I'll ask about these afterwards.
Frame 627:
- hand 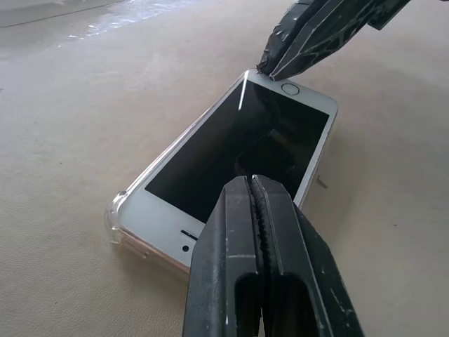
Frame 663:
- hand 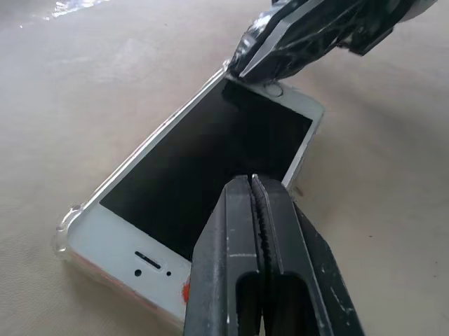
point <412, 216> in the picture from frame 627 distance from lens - 13.1 cm
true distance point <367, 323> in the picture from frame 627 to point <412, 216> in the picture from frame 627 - 6.2 cm
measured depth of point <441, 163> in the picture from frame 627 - 16.1 cm
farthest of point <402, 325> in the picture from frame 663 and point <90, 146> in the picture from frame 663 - Point <90, 146> in the picture from frame 663
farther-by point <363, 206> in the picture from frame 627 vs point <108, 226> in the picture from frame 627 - 2.5 cm
